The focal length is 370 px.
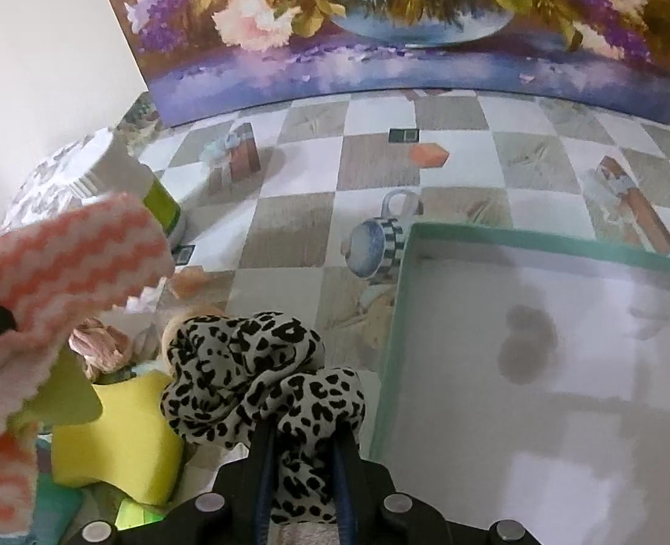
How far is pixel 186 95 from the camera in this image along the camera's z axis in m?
0.365

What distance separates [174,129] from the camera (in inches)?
15.57

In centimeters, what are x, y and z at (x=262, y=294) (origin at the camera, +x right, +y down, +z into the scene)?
(-4.5, 1.3, 23.0)

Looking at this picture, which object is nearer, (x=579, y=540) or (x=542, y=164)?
(x=579, y=540)

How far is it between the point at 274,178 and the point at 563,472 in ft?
0.911

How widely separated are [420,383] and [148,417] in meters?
0.144

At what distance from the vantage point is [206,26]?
0.304 metres

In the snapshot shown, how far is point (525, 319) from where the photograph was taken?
18.2 cm

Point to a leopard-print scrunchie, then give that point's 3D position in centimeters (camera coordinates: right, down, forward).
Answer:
(256, 380), at (-2.5, 3.4, 11.4)

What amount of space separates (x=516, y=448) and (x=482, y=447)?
1.8cm

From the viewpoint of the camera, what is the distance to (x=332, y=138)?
0.993ft

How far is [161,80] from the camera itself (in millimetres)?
351

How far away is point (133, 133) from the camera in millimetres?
402

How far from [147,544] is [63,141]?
0.711m

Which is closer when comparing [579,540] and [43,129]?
[579,540]

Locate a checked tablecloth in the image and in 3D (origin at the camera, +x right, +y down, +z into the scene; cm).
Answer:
(303, 222), at (-2.1, -3.5, 25.6)

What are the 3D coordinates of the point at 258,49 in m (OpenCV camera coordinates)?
(-0.069, -0.229, 0.321)

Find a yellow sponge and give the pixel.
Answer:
[117,440]

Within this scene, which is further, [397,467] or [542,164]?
[542,164]

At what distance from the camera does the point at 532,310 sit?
183mm

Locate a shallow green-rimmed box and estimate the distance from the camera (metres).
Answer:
(520,247), 0.188 metres
